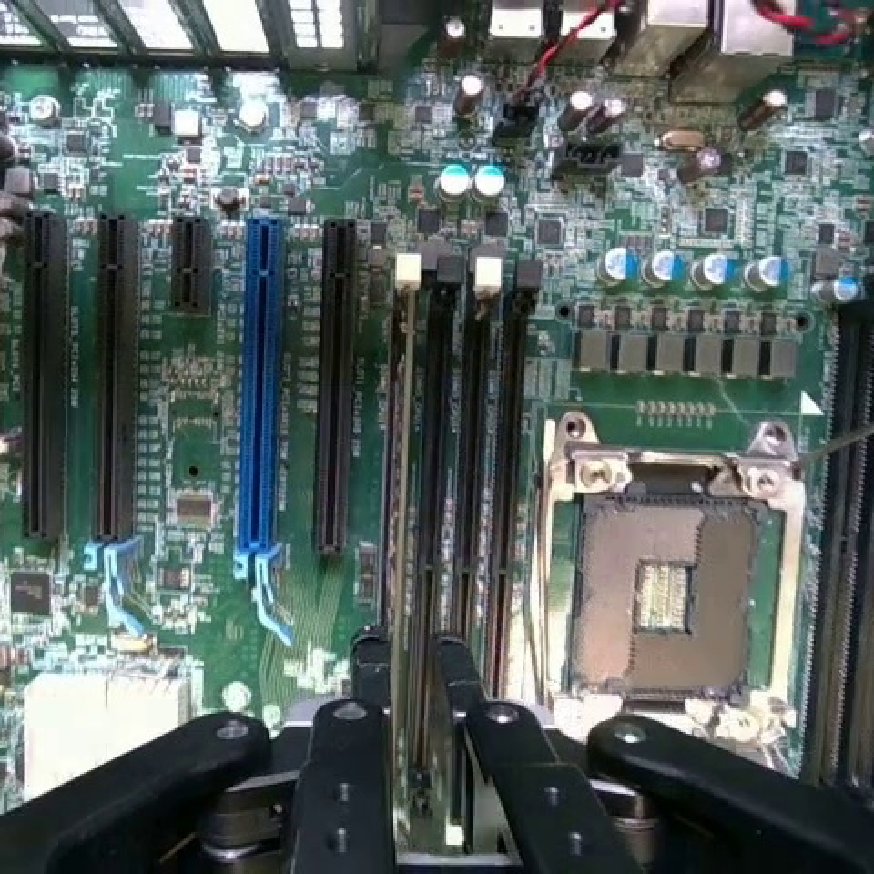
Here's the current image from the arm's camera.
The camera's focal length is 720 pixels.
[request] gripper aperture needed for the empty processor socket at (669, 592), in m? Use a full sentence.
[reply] A gripper closing on the empty processor socket at (669, 592) needs an opening of about 0.048 metres.
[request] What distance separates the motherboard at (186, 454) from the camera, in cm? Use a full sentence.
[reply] The distance from the camera to the motherboard at (186, 454) is 20.4 centimetres.
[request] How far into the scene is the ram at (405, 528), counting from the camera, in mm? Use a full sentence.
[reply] The ram at (405, 528) is at a depth of 200 millimetres.
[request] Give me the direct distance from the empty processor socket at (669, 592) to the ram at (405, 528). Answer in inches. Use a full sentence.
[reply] The 3D distance between the empty processor socket at (669, 592) and the ram at (405, 528) comes to 3.0 inches.
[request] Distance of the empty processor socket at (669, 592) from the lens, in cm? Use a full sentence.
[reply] From the viewpoint of this photo, the empty processor socket at (669, 592) is 20.2 centimetres away.
